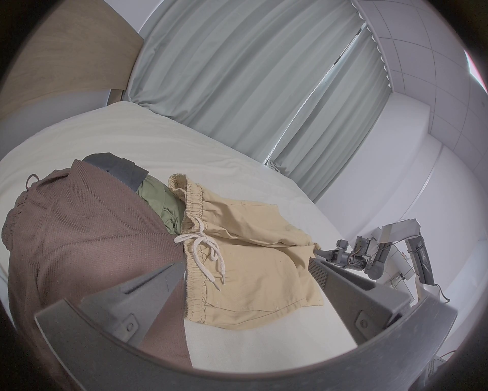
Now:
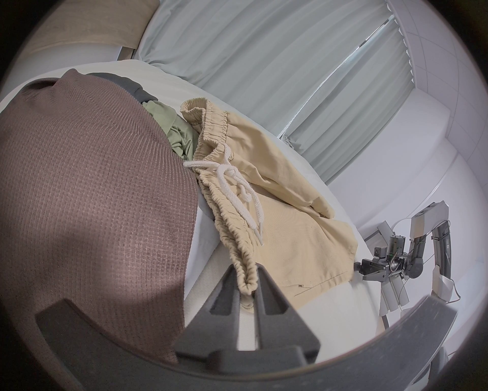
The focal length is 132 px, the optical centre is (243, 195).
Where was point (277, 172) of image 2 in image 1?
[241, 231]
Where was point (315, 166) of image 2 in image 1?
[302, 185]
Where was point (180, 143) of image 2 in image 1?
[170, 219]
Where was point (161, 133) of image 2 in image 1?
[156, 217]
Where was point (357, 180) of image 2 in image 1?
[346, 191]
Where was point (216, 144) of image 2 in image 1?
[194, 221]
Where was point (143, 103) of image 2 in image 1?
[139, 189]
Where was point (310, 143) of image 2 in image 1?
[295, 164]
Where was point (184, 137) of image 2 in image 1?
[173, 214]
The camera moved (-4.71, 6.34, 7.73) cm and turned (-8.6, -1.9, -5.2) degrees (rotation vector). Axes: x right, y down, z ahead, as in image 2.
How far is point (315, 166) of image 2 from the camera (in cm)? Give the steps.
Match in image 1: (302, 185)
Lens distortion: too large to triangulate
Depth by eye ~ 166.7 cm
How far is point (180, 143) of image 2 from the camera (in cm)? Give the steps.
Match in image 1: (170, 219)
Lens distortion: too large to triangulate
Depth by eye ~ 15.2 cm
